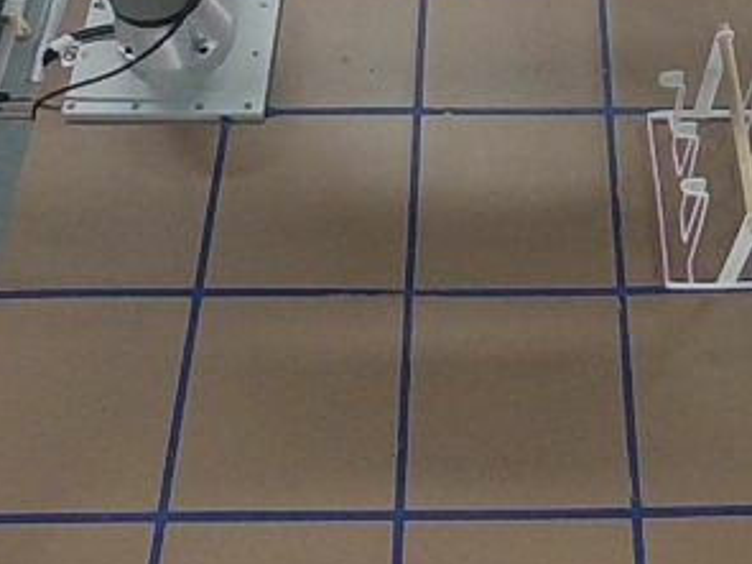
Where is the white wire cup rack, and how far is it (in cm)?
(720, 205), 111.0 cm
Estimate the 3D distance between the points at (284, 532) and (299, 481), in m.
0.050
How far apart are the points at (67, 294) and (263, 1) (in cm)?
44.8
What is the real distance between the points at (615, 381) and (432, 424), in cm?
20.2
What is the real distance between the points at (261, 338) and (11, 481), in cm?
28.2
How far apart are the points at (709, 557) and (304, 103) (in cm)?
70.4
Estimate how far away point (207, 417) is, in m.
0.996
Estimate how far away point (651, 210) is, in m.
1.111
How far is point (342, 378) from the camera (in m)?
1.014
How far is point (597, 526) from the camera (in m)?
0.938
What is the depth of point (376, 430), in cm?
98.7
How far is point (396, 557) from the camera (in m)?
0.926
